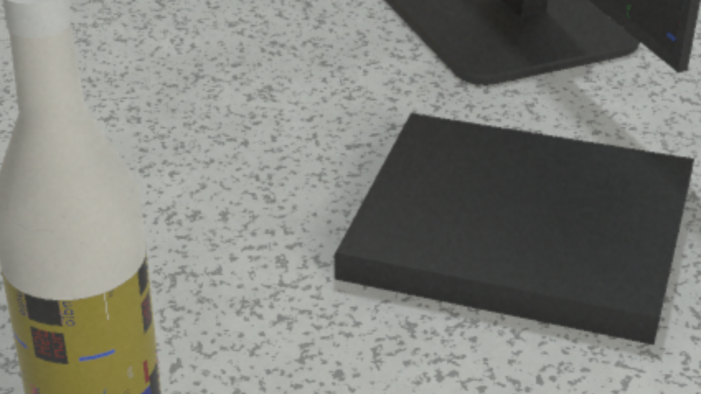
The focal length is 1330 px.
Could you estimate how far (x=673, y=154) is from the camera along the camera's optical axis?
40.92 inches

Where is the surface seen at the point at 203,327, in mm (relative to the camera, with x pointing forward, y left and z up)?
(867, 96, -85)

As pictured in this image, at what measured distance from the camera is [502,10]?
1210mm

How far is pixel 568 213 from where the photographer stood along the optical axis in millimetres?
935

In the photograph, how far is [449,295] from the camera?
88.6 centimetres

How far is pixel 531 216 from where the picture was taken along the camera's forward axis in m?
0.932

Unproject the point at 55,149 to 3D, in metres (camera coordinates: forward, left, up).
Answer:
(0.624, 0.139, 0.023)

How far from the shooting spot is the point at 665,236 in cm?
91.4

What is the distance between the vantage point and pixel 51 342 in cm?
67.0

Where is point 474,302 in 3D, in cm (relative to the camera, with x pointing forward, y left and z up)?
(88.3, -8.1, -6.9)

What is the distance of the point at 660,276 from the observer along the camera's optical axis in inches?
34.61

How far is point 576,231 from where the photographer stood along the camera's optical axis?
918mm
